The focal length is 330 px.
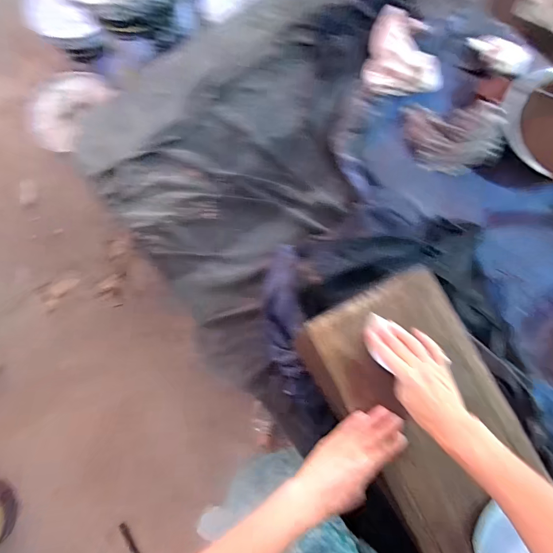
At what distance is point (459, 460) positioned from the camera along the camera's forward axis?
0.390 m

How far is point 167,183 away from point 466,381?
0.682m

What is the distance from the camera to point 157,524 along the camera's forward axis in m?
1.168

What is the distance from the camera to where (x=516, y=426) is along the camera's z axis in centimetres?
46.9

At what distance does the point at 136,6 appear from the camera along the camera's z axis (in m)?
0.901

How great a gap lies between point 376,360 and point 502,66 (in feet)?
2.334

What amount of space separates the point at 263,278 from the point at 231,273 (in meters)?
0.066

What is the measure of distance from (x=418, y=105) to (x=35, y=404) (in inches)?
62.80

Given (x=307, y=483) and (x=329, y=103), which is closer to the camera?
(x=307, y=483)

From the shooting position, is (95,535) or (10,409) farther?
(10,409)

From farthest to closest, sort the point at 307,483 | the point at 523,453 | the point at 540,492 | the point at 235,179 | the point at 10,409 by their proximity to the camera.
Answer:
the point at 10,409 > the point at 235,179 > the point at 523,453 > the point at 307,483 > the point at 540,492

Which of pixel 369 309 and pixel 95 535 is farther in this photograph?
pixel 95 535

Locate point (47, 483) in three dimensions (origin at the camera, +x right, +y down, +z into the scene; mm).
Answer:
(-818, 742, 1185)

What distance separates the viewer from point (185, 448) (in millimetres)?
1297

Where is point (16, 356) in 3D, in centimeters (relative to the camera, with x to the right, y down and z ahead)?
(-100.3, 31.2, 129.2)

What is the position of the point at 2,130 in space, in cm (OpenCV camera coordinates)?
(-121.2, -64.2, 150.8)

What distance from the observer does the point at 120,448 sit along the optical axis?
1200mm

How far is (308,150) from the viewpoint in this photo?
2.417ft

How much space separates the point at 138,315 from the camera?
1.366 meters

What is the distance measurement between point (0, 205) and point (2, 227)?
108 millimetres

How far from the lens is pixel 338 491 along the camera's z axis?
16.01 inches

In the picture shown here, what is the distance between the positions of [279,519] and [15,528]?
1.344m

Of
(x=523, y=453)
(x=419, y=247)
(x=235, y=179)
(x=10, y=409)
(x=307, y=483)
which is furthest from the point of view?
(x=10, y=409)
